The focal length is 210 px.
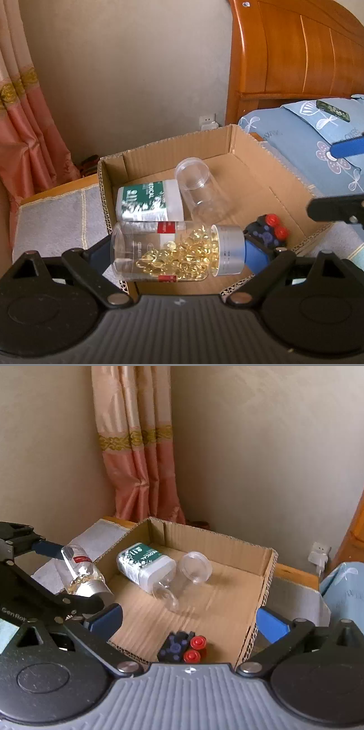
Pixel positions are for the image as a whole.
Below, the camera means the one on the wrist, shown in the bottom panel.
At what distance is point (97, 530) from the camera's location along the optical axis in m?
0.498

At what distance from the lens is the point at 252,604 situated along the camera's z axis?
309 mm

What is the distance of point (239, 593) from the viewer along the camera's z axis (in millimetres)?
329

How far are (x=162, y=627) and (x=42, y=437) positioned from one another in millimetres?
615

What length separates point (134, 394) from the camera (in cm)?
46.5

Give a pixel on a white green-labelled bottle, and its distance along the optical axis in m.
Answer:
(144, 568), 0.315 m

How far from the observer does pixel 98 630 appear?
3.78 inches

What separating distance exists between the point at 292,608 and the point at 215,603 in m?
0.139

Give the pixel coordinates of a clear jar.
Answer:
(195, 568)

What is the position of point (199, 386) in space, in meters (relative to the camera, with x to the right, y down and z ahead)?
(0.063, -0.651, 0.647)

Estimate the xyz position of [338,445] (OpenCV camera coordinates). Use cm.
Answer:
(54.5, -37.3, 51.3)

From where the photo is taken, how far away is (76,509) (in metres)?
0.666

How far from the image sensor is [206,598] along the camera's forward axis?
1.060ft

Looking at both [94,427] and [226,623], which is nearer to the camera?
[226,623]

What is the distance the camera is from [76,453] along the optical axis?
0.582 meters

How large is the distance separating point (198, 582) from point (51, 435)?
60.2 cm

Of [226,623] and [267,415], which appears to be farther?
[267,415]

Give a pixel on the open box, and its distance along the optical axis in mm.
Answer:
(265,590), 254 mm

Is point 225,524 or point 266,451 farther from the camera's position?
point 225,524

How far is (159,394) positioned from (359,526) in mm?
759
